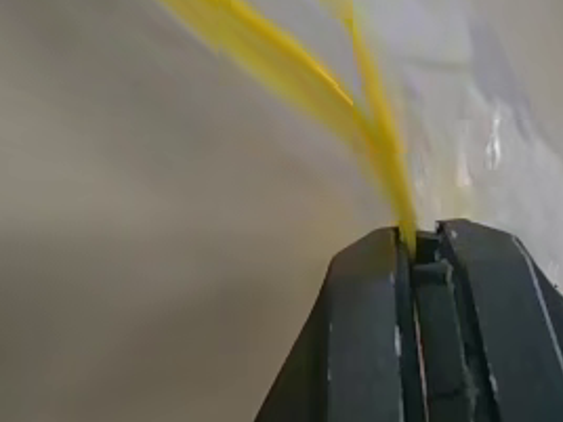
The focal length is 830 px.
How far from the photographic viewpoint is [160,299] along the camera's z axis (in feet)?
0.43

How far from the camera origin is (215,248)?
144mm

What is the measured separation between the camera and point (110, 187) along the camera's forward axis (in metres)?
0.14

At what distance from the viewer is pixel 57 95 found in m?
0.14

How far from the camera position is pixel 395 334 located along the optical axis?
7.2cm

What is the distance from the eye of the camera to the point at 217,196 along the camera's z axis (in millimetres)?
149

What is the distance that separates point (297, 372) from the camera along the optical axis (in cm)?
7.3
